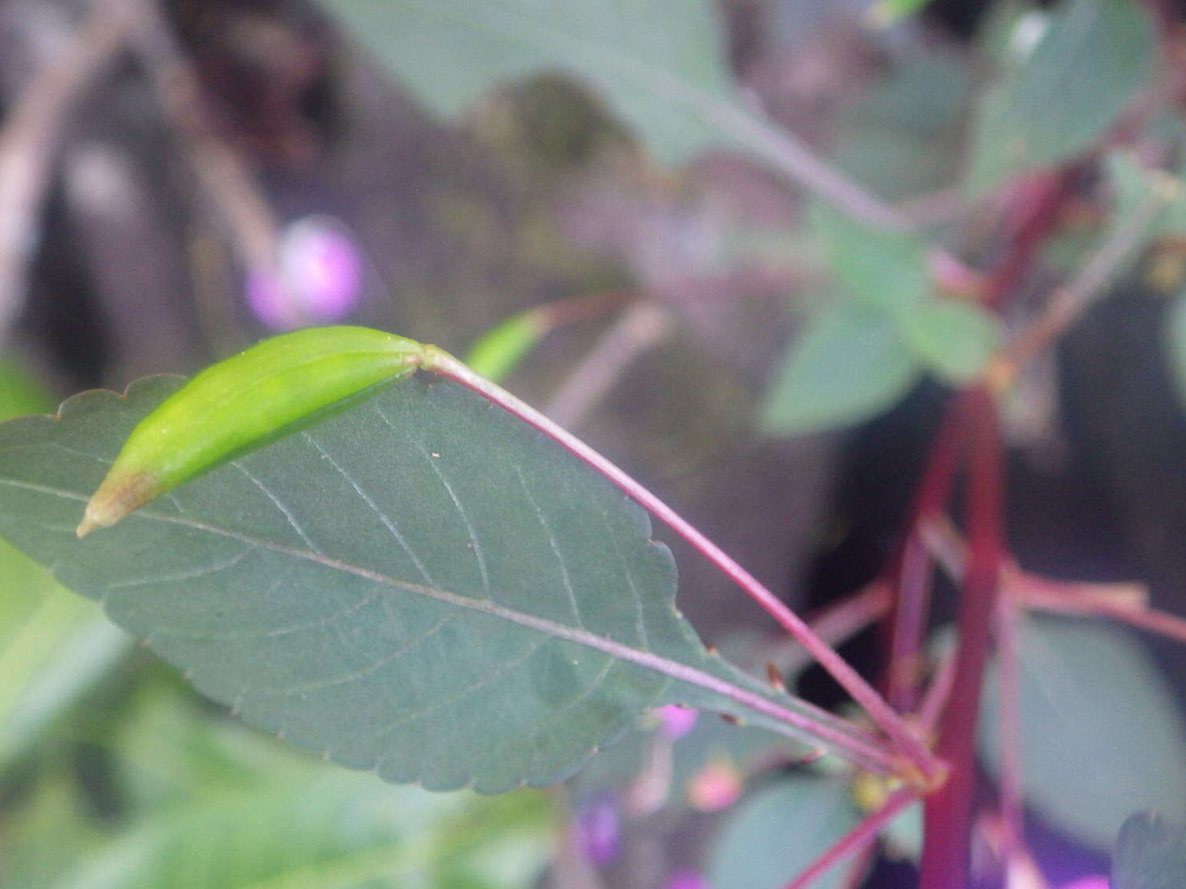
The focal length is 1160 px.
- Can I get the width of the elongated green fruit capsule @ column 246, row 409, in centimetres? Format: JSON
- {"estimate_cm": 0.4}
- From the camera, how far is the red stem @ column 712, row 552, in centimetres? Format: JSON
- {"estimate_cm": 6.2}
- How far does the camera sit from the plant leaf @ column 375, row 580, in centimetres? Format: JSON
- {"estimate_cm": 6.1}
